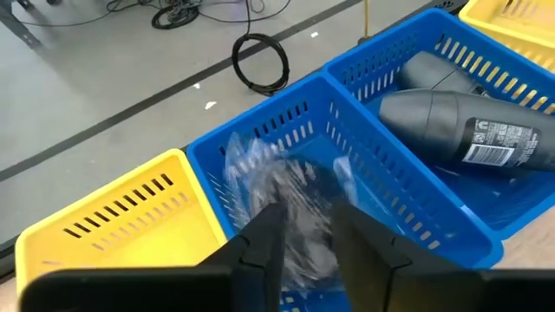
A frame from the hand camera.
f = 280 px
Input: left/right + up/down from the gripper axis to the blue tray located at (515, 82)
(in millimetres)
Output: The in-plane displacement from the gripper axis to the blue tray located at (515, 82) amounts to 151 millimetres right and 39 millimetres up.
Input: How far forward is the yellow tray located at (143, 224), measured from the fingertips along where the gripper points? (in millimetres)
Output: Looks like 83 millimetres.
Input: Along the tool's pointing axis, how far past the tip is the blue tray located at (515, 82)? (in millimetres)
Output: Roughly 101 millimetres ahead of the tips.
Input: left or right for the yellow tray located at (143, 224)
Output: Left for the yellow tray located at (143, 224).
